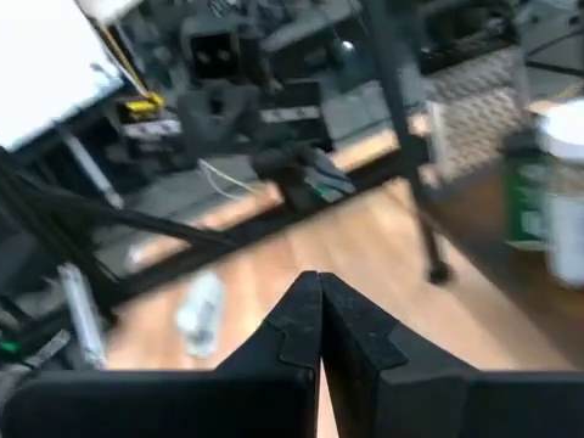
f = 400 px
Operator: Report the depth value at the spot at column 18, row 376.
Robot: 0.663 metres
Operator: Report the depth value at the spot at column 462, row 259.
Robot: 0.472 metres
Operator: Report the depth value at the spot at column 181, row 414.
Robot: 0.035 metres
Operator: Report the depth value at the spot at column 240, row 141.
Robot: 0.347 metres
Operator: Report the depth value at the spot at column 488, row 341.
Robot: 0.376 metres
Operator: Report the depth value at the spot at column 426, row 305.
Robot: 0.438 metres
